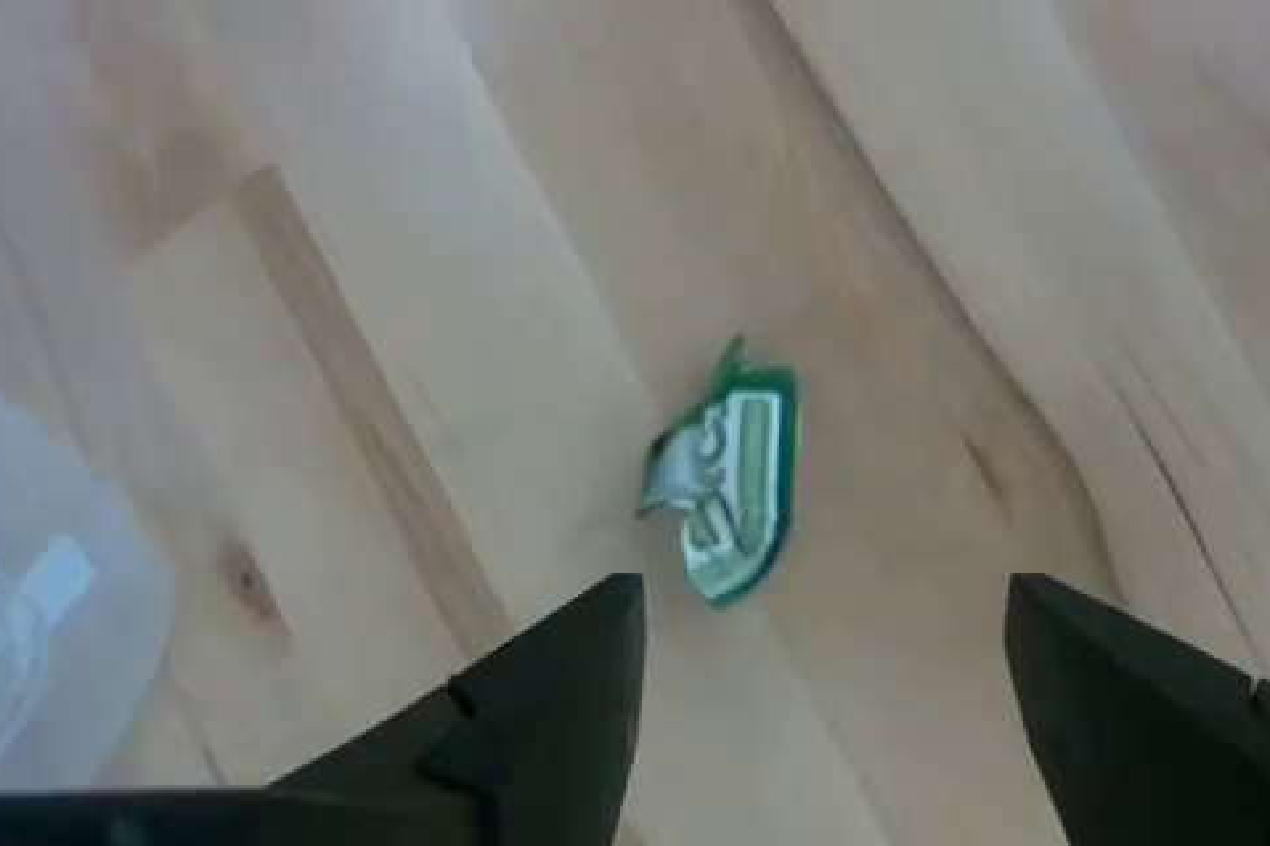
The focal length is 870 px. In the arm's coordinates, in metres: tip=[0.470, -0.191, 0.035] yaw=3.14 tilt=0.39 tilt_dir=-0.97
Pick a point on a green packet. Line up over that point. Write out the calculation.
Green packet: at (727, 499)
Where the gripper would land: (878, 574)
Error right in the image ≈ -0.023 m
Error up in the image ≈ 0.013 m
Image right, in the arm's axes = (cos(yaw), sin(yaw)) = (cos(3.14), sin(3.14)) = (-1.000, 0.002)
Image up, in the arm's axes = (-sin(yaw), cos(yaw)) = (-0.002, -1.000)
Move = error right * image right + error up * image up = -0.023 * (-1.000, 0.002) + 0.013 * (-0.002, -1.000) = (0.023, -0.013) m
Target = tip + move = (0.470, -0.191) + (0.023, -0.013) = (0.493, -0.204) m
Length of the move = sqrt(0.023^2 + (-0.013)^2) = 0.026 m
Lined up before the move (within 0.02 m)? 0.026 >= 0.02, so no
